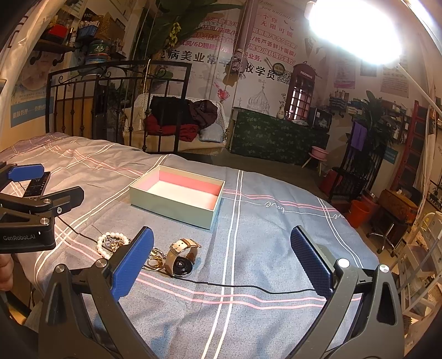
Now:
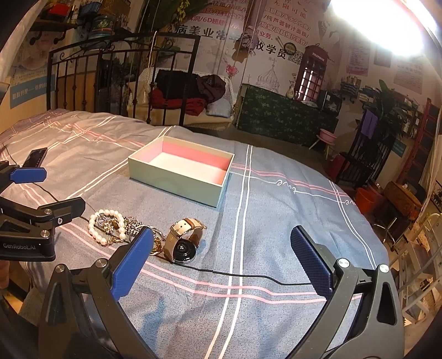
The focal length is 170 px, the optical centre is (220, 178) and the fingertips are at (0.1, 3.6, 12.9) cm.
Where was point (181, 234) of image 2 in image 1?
[179, 252]
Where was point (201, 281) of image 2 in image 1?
[197, 291]
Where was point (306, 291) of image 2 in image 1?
[293, 298]
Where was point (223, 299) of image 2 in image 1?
[217, 305]
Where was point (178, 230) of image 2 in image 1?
[177, 248]
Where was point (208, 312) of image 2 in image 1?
[204, 315]
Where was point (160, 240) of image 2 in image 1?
[161, 258]
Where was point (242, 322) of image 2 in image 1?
[234, 323]
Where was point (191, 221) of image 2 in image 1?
[187, 241]
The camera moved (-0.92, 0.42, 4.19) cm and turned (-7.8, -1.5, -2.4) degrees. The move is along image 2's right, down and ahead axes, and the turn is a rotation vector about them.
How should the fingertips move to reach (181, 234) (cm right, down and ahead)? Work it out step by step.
Same point in image 1: (179, 252)
Lens distortion: too large to triangulate
Depth by eye: about 18.2 cm
Right of the camera: about -4.4 cm
Down from the camera: about 6.4 cm
From the fingertips = (right, down, depth) - fingertips = (-4.4, 6.4, 18.2) - (0.1, 3.6, 12.9) = (-4.5, 2.8, 5.3) cm
Would closing now pinch that exact spot? no
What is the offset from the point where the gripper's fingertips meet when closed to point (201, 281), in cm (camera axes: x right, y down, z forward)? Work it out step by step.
Same point in image 1: (197, 291)
Lens distortion: too large to triangulate
Depth by eye: about 17.8 cm
Right of the camera: about -2.3 cm
Down from the camera: about 12.5 cm
From the fingertips = (right, down, depth) - fingertips = (-2.3, 12.5, 17.8) - (0.1, 3.6, 12.9) = (-2.4, 8.9, 4.9) cm
Would closing now pinch that exact spot? no
